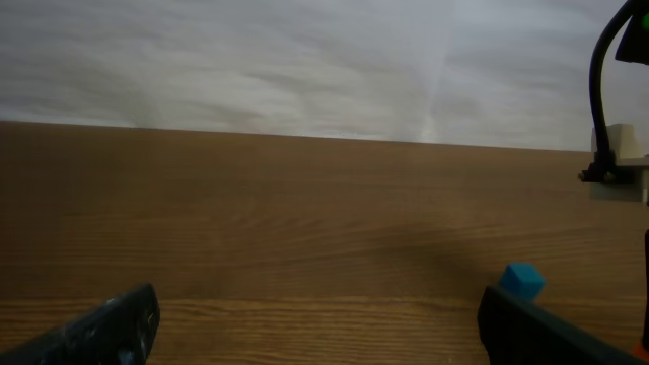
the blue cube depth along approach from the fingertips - 7.4 inches
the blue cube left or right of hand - right
